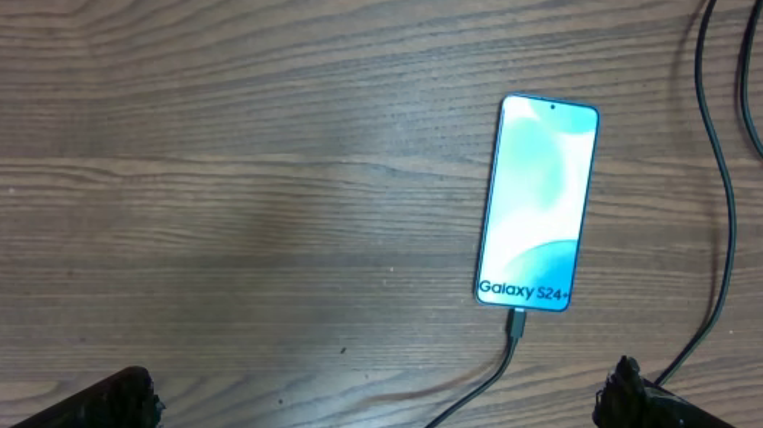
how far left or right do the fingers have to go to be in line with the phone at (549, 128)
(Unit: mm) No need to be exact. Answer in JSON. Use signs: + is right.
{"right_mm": 121}

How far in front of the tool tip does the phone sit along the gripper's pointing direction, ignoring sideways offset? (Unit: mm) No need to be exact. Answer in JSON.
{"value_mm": 277}

